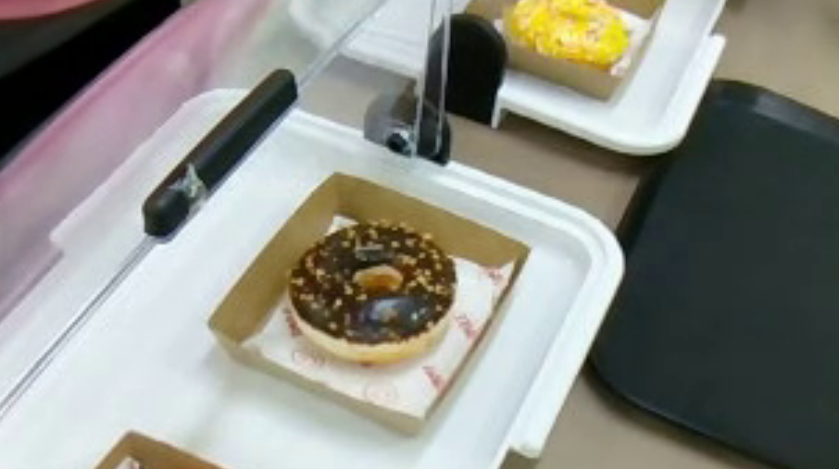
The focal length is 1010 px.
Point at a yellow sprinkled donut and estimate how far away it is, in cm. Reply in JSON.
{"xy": [559, 20], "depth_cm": 71.6}
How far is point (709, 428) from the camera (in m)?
0.54
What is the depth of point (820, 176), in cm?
68.8
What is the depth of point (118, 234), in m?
0.33
